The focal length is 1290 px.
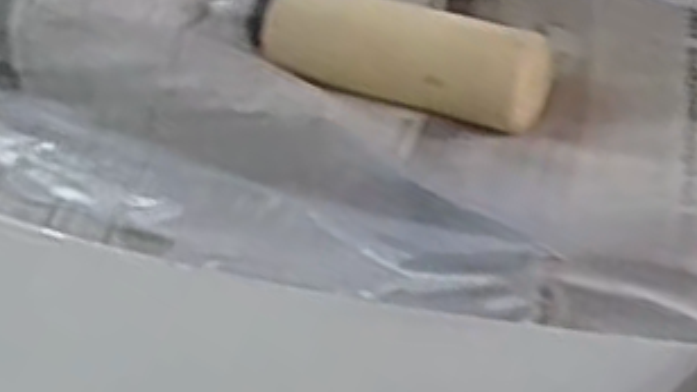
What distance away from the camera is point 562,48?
68.6 cm

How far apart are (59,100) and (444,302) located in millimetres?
302

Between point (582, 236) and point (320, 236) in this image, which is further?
point (320, 236)

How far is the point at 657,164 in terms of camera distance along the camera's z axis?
0.61 m

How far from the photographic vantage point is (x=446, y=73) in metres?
0.66

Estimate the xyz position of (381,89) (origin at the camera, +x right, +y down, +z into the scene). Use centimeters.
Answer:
(1.7, -5.6, 68.2)

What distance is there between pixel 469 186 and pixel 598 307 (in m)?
0.09

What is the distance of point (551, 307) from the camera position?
1.946 feet

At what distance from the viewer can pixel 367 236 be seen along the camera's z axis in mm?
649

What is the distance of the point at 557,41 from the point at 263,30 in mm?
162

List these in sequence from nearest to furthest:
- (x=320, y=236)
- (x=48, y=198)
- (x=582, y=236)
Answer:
(x=582, y=236) → (x=320, y=236) → (x=48, y=198)

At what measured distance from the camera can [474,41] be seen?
65.6 cm

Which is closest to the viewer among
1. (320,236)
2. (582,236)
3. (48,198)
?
(582,236)

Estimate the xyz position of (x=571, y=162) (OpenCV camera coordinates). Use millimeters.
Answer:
(110, -17, 632)

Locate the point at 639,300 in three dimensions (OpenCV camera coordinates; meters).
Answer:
(0.131, 0.047, 0.581)

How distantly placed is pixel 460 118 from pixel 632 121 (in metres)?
0.09

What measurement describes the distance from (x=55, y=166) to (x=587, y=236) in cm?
32.5

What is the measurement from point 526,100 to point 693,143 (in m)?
0.09

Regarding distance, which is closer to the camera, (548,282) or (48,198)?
(548,282)

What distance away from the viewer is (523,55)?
0.65 m

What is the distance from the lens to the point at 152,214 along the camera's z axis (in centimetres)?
71.2

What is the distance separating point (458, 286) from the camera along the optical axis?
62.0cm

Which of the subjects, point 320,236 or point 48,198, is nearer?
point 320,236
